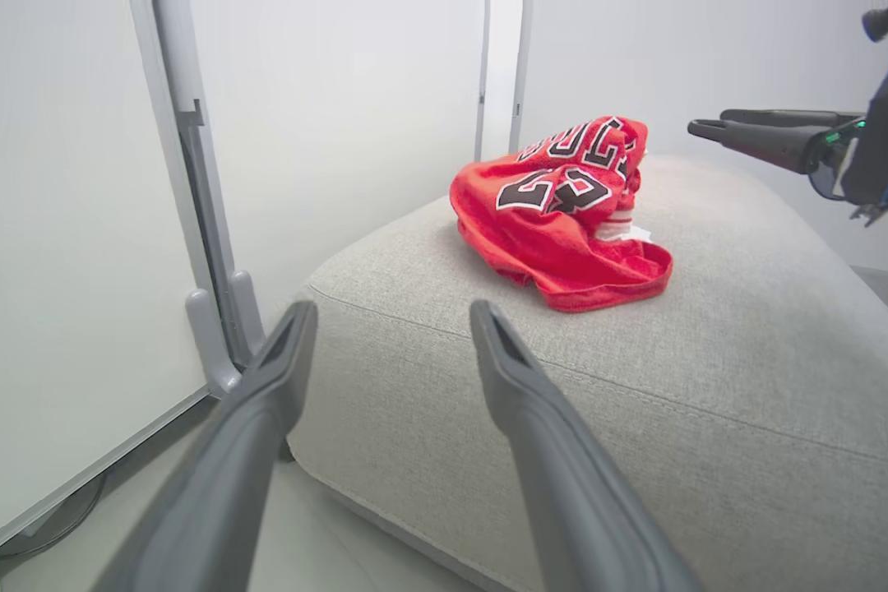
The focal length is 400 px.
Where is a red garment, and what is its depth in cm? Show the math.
Pixel: (546, 196)
Opposite edges: (467, 242), (633, 205)
Size in the image = √((633 - 467)² + (242 - 205)²) = 170 px
True size ≈ 14.4 cm
Depth = focal length × true size / size in the image = 400 × 14.4 / 170 = 33.9 cm
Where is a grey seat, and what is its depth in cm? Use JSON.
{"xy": [743, 381], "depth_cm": 24.1}
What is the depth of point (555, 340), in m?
0.29
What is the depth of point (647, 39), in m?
1.03
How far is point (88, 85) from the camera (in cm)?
42.0
